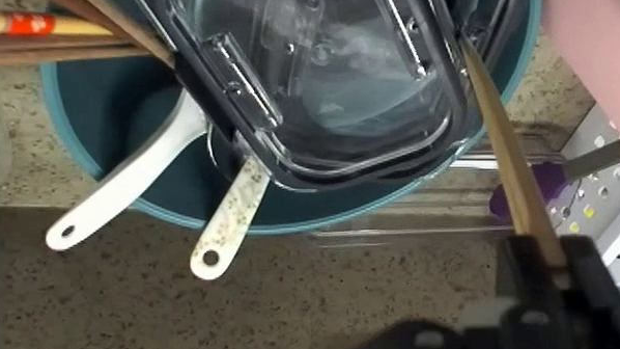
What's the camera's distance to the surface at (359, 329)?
roughly 23.0 inches
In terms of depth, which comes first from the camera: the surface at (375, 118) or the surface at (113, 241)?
the surface at (375, 118)
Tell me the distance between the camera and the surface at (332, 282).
roughly 24.0 inches
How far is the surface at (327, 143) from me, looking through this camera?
roughly 17.3 inches
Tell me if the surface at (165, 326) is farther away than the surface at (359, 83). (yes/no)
yes
